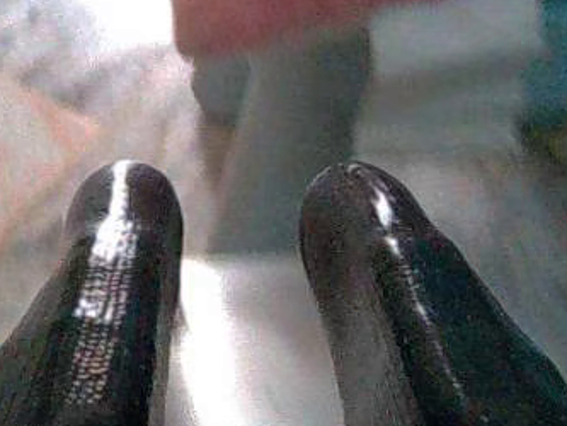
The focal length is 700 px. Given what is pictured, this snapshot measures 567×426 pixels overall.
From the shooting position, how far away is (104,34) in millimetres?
692

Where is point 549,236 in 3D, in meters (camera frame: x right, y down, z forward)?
(0.215, 0.018, 0.596)

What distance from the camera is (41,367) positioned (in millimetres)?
59

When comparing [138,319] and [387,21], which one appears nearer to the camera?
[138,319]

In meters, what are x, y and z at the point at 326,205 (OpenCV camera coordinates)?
(0.006, -0.001, 0.096)

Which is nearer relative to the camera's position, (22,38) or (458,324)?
(458,324)

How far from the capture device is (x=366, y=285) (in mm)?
78

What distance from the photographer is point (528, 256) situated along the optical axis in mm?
583

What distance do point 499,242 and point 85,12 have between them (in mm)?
471

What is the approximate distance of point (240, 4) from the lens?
17.4cm

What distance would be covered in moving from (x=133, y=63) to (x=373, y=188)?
618 mm

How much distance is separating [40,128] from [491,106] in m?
0.49

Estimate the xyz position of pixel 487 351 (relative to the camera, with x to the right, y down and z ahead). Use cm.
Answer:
(1.8, 1.3, 6.7)

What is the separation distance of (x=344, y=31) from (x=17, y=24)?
58.6 cm

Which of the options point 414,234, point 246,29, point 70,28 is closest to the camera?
point 414,234

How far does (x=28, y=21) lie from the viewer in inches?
27.36

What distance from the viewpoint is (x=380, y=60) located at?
0.20 m

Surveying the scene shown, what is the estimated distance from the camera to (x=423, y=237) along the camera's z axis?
3.17 inches

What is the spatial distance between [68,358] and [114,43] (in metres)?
0.67

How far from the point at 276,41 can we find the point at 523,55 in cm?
7.1

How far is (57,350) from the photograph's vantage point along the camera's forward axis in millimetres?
60

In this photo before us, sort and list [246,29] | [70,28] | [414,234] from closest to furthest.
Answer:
1. [414,234]
2. [246,29]
3. [70,28]
